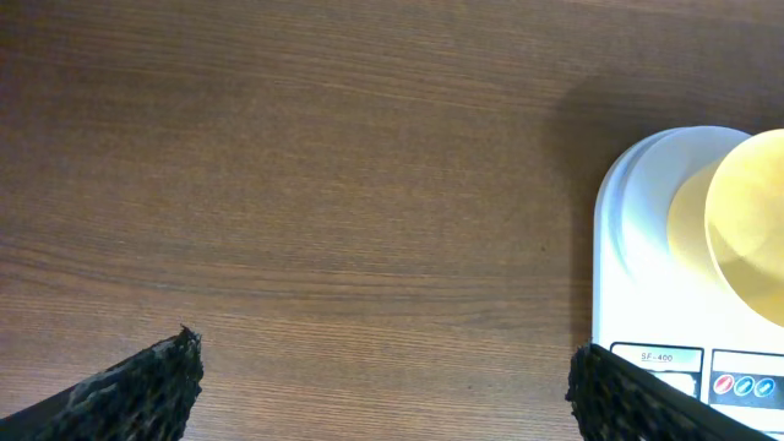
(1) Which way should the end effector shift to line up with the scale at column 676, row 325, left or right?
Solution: Right
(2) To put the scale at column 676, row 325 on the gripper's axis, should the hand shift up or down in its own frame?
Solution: Down
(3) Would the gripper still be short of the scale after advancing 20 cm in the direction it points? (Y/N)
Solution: N
